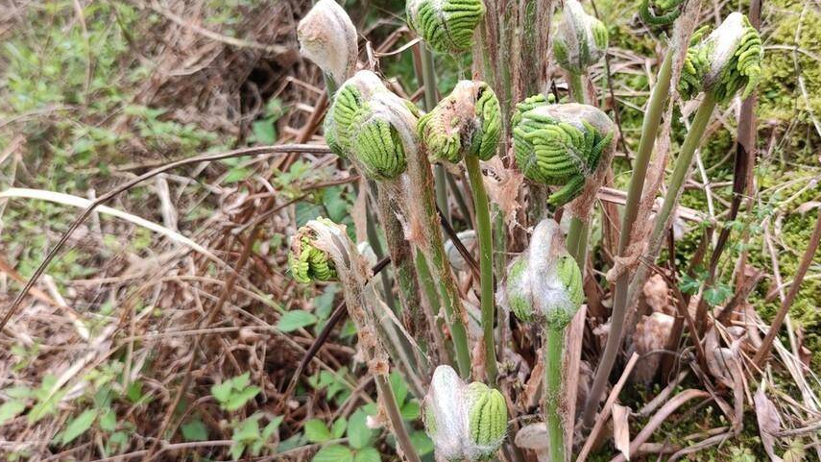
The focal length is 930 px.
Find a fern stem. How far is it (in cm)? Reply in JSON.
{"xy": [627, 223], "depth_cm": 63.1}
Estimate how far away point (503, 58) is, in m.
0.660
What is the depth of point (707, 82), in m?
0.553
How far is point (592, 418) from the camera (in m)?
0.784
